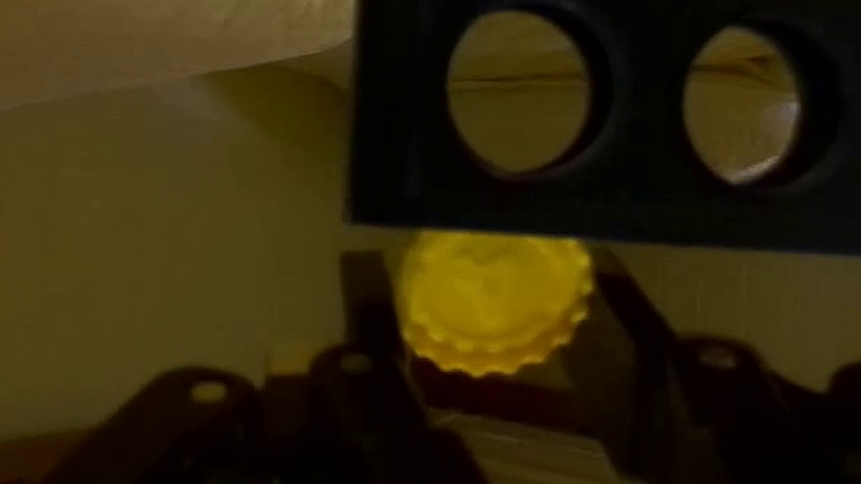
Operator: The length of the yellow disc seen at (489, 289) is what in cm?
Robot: 2.9
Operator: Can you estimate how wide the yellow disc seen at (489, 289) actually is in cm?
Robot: 2.1
